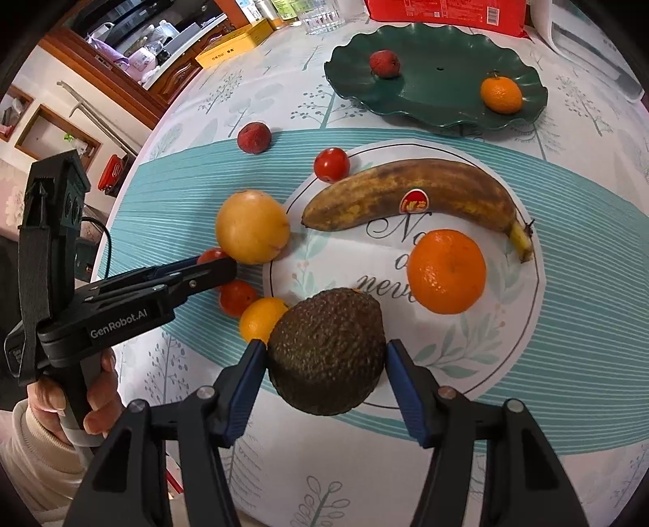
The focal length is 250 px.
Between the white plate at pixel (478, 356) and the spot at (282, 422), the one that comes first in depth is the white plate at pixel (478, 356).
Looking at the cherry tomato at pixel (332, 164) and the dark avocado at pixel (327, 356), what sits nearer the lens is the dark avocado.
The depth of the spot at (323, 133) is 20.2 cm.
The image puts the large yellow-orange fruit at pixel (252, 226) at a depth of 14.7 cm.
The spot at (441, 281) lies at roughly 11.4 cm from the camera.
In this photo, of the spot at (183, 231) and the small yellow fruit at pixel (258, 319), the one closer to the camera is the small yellow fruit at pixel (258, 319).
